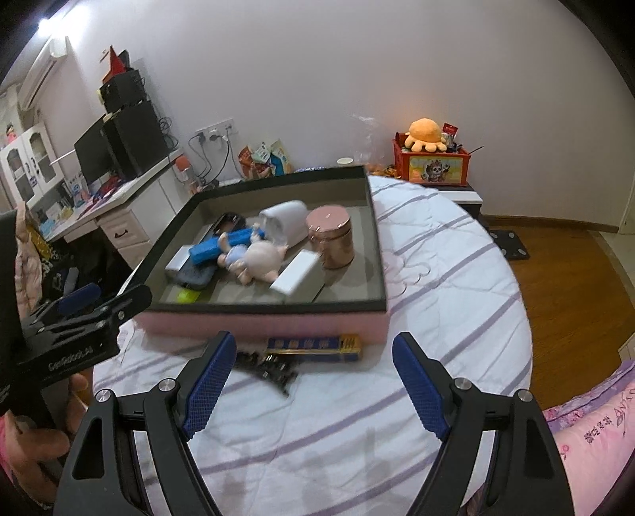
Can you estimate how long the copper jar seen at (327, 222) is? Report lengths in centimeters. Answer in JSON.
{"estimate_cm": 6.8}
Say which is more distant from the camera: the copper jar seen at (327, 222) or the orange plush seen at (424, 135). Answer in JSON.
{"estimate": "orange plush"}
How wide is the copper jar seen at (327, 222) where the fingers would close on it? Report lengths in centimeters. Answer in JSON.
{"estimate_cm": 4.3}
